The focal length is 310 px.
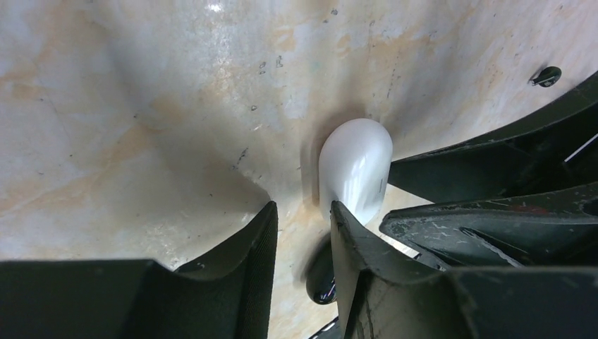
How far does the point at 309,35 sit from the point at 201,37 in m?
0.04

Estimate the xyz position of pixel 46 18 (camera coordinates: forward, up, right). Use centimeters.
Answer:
(6.9, 3.5, -5.9)

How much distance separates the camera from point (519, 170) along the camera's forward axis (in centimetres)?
15.9

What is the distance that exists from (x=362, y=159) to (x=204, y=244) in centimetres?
8.1

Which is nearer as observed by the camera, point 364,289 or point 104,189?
point 364,289

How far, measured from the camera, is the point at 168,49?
3.43 inches

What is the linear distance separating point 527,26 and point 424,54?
0.12m

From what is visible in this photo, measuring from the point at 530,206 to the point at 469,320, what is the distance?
0.11 m

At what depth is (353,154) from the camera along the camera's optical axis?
5.44 inches

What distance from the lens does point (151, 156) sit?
101mm

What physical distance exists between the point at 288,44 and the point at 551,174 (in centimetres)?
15.2

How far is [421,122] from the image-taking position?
19.7 centimetres

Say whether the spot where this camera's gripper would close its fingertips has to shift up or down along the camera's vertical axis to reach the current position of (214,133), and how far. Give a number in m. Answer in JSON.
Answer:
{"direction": "up", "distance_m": 0.032}

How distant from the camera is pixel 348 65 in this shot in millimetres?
132

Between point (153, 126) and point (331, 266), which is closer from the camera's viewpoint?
point (153, 126)

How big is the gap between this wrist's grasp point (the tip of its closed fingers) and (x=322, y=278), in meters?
0.07

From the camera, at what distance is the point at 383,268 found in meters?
0.07

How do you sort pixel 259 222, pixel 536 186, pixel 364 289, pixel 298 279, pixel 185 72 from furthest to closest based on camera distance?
1. pixel 298 279
2. pixel 536 186
3. pixel 259 222
4. pixel 185 72
5. pixel 364 289

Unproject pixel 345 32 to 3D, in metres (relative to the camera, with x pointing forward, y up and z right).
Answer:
(0.122, 0.055, 0.016)

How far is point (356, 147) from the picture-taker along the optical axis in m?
0.14

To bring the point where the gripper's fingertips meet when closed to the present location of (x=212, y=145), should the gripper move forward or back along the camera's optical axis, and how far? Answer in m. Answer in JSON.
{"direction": "back", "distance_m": 0.037}

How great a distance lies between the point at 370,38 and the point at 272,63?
0.05 m

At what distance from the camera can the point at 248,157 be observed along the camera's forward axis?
126 mm

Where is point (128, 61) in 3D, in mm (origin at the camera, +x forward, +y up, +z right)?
(83, 30, -48)

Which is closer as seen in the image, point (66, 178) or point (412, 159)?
point (66, 178)

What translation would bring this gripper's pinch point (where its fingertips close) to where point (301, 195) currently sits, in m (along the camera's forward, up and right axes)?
(0.012, 0.006, -0.001)

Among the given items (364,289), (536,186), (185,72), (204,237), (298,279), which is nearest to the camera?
(364,289)
